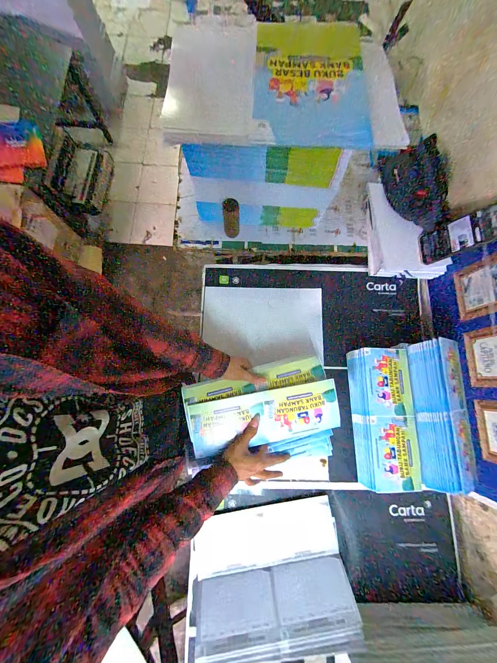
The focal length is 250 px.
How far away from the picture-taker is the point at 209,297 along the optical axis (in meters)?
0.70

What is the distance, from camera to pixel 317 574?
0.53 metres

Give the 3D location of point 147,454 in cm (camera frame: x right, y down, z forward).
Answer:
(-13.9, 16.9, 34.4)

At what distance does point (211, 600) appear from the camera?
51.0 cm

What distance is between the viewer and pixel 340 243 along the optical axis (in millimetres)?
705

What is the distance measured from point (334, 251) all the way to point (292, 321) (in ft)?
0.77

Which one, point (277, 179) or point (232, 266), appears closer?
point (277, 179)

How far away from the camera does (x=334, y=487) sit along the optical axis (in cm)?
59.5

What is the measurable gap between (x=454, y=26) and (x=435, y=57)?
2.34 inches

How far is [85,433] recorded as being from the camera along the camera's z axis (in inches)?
10.27

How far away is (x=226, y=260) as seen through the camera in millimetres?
702

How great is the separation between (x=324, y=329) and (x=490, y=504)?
0.50 metres

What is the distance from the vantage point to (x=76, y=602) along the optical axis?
235mm

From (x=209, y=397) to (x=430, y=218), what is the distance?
67.8 centimetres

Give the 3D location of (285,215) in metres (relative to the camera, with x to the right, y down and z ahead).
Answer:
(0.098, -0.304, 0.657)

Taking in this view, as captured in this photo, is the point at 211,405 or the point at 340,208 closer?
the point at 211,405

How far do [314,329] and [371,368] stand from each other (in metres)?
0.17

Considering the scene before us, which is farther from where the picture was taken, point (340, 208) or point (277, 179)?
point (340, 208)

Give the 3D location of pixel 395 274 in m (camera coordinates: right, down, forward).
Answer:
(0.394, -0.152, 0.669)

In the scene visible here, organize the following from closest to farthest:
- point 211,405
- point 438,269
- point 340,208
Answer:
point 211,405
point 438,269
point 340,208

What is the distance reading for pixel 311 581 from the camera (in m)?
0.52

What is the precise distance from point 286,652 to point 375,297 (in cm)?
78.3

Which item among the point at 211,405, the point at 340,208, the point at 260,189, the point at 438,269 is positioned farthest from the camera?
the point at 340,208
